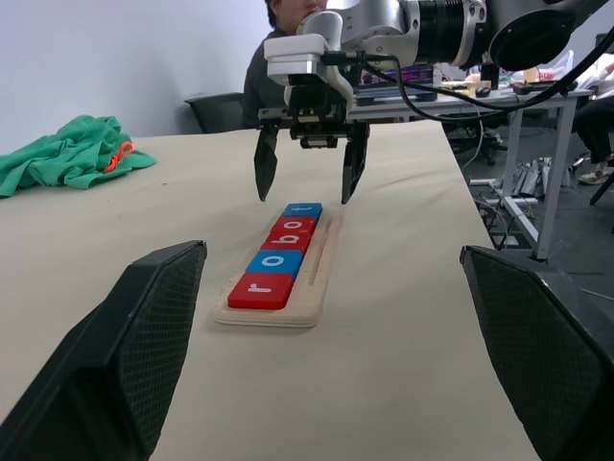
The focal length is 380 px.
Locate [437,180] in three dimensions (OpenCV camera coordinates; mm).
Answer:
(132, -56, 391)

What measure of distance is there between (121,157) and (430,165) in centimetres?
45.4

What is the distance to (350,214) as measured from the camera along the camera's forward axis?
32.4 cm

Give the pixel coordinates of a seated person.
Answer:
[257,84]

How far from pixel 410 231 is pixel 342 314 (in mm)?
114

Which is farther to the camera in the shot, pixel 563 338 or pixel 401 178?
pixel 401 178

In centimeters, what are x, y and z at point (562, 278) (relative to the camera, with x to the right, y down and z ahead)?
(4.8, 0.8, 7.0)

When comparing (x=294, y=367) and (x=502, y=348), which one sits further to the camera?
(x=294, y=367)

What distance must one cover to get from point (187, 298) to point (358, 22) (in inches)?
12.06

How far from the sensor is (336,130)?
326 millimetres

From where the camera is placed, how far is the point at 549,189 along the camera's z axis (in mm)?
1352

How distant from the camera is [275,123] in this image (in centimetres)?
33.4

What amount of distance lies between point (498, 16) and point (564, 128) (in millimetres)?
1200

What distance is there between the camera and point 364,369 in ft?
0.53

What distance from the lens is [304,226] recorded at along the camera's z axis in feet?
0.94

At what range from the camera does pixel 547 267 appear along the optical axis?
0.248 ft

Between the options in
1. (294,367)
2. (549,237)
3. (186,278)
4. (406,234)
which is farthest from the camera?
(549,237)

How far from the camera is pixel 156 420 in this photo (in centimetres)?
7.0
